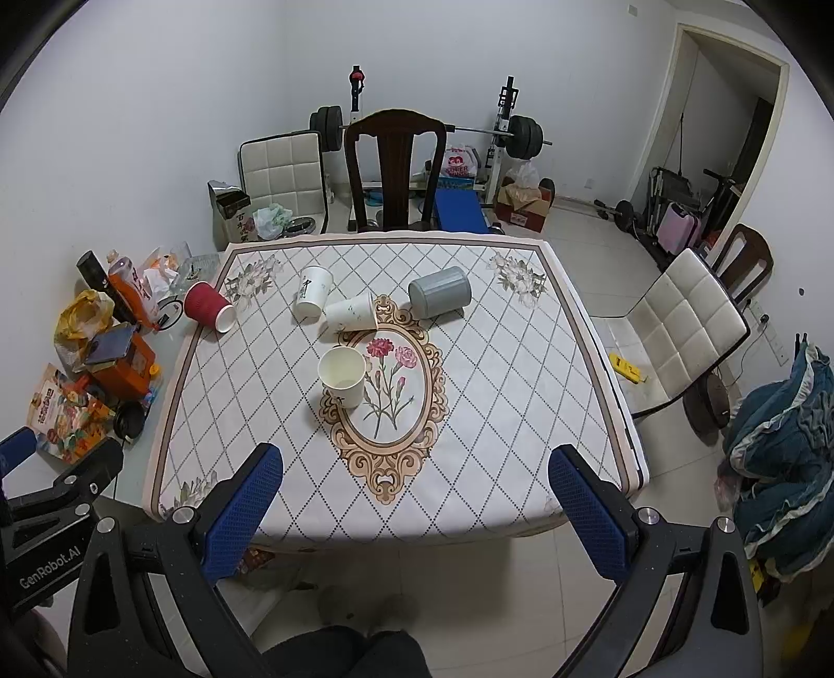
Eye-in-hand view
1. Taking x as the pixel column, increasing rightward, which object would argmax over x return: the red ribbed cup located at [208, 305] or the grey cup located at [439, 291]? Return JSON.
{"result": "the grey cup"}
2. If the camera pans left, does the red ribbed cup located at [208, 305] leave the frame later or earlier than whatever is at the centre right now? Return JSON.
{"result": "later"}
